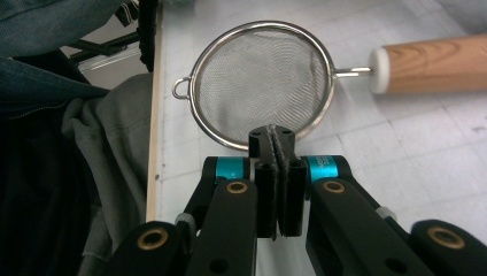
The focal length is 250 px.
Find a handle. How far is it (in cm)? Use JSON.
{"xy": [435, 66], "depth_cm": 10.1}
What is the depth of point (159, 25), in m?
0.21
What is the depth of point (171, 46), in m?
0.19
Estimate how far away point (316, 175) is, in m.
0.08
